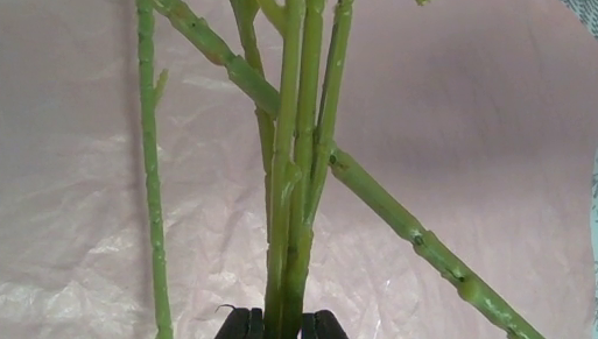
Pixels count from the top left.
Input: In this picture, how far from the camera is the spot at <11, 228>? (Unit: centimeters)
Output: 15.7 centimeters
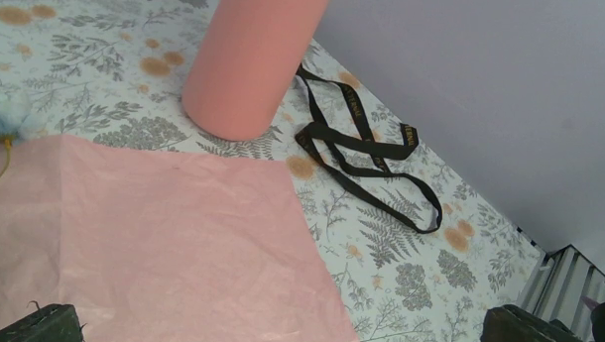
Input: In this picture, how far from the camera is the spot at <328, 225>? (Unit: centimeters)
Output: 52.7 centimeters
